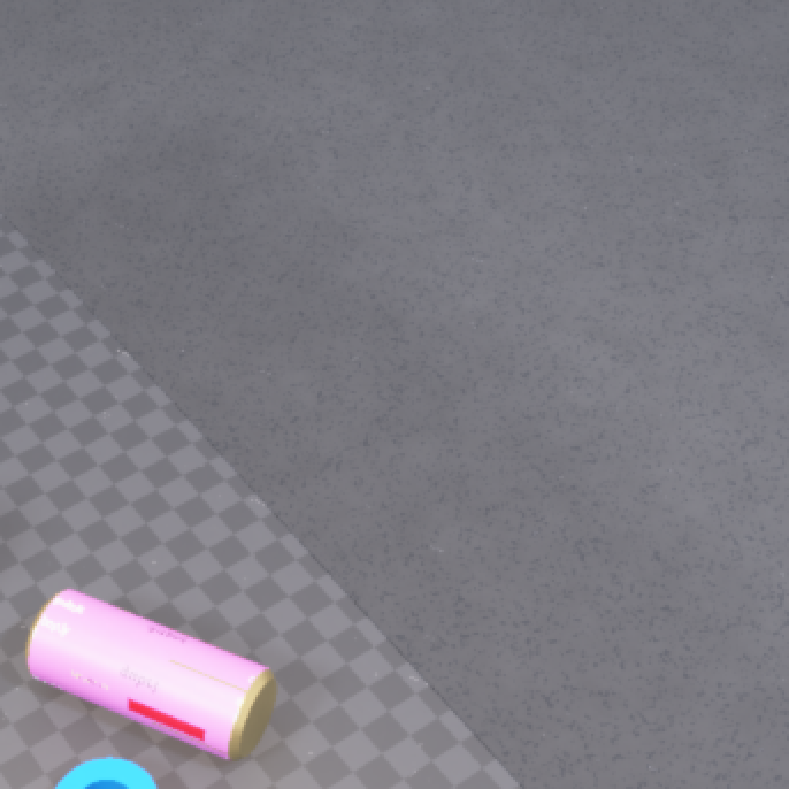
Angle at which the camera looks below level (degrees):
47°
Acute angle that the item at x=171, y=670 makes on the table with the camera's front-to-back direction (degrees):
68°
